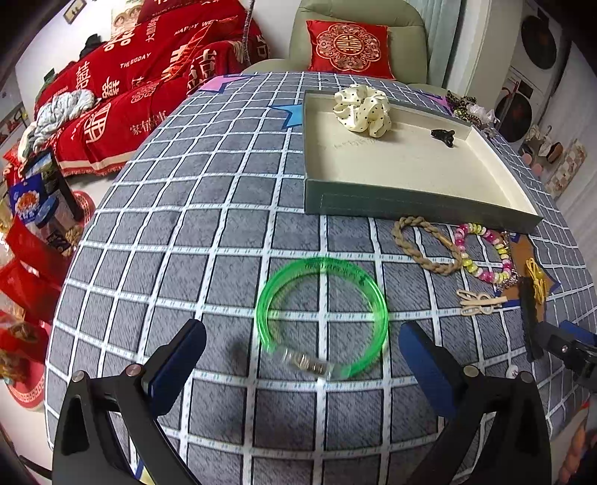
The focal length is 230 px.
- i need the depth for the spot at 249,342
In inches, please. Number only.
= 5.0
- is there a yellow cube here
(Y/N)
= N.
